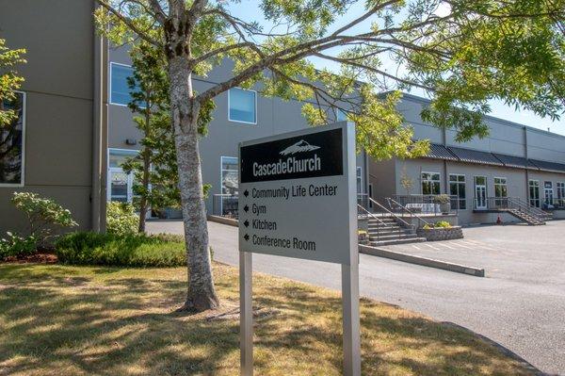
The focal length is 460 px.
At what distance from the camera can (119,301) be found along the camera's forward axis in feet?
21.6

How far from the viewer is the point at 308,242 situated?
3592mm

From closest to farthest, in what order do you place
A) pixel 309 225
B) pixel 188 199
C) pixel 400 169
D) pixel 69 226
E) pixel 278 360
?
pixel 309 225 → pixel 278 360 → pixel 188 199 → pixel 69 226 → pixel 400 169

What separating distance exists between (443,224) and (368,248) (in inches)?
313

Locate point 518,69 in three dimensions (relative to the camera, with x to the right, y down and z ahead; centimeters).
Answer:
(276, -139, 541)

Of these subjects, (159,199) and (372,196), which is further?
(372,196)

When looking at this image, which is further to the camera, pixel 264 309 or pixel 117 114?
pixel 117 114

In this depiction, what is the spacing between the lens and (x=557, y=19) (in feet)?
16.9

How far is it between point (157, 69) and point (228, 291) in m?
7.71

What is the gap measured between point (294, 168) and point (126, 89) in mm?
17737

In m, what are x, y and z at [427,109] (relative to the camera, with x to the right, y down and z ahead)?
(2.50, -1.34, 7.95)

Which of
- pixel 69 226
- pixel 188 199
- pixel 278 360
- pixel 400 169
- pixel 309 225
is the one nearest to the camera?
pixel 309 225

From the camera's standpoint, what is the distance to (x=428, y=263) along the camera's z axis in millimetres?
13156

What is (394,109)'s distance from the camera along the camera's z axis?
393 inches

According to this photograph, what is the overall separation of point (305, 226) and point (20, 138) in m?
9.55

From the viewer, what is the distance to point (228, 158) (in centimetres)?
2327

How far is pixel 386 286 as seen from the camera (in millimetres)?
9773

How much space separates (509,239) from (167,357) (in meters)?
20.6

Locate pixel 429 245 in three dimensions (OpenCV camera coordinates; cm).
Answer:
(595, 232, 1870)

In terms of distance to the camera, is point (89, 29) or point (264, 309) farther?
point (89, 29)

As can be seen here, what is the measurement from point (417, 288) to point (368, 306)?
103 inches

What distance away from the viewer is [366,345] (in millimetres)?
5371

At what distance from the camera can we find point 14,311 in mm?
5812
